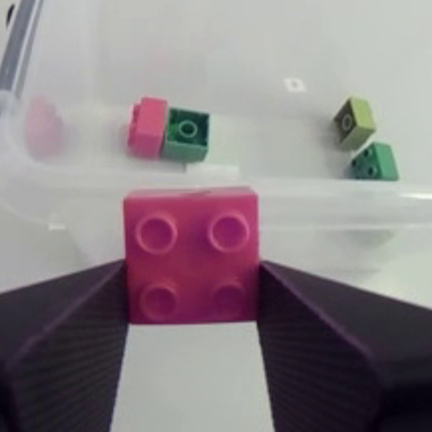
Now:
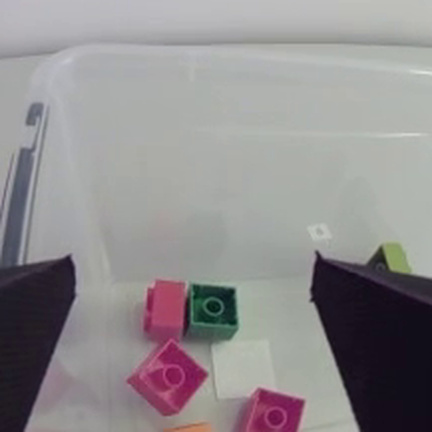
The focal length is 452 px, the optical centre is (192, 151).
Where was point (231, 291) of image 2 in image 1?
[205, 117]
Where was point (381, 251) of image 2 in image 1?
[348, 104]
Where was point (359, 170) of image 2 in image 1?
[329, 17]
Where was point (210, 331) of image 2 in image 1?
[183, 151]
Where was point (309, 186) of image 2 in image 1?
[283, 25]
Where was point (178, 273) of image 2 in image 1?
[162, 94]
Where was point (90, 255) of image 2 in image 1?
[87, 75]
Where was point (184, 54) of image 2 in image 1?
out of view
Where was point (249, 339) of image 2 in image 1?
[221, 164]
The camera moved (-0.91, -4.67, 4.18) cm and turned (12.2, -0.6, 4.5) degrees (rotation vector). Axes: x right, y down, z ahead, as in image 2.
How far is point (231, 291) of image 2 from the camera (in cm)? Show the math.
Match in image 1: (205, 117)
Lens distortion: too large to triangulate
Depth ≈ 28.7 cm
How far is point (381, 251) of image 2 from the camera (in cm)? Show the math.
Match in image 1: (348, 104)
Lens distortion: too large to triangulate
Depth ≈ 31.6 cm
